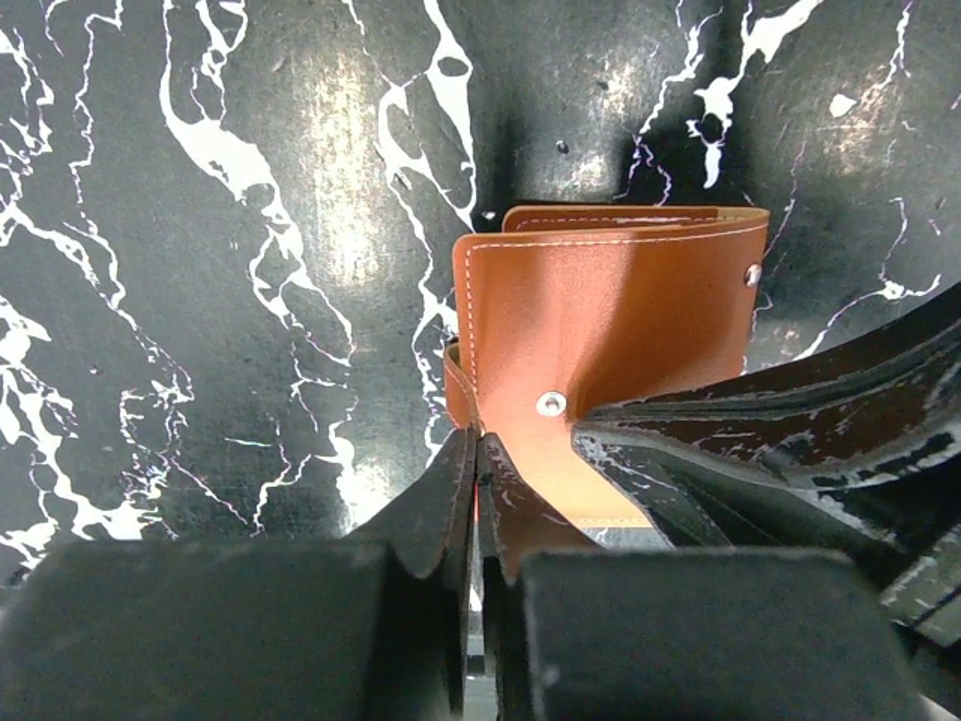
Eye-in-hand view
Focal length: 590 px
| the brown card holder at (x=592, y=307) forward distance from tips along the approach axis | 0.03 m |
| left or right from the jaws to the brown card holder | right |
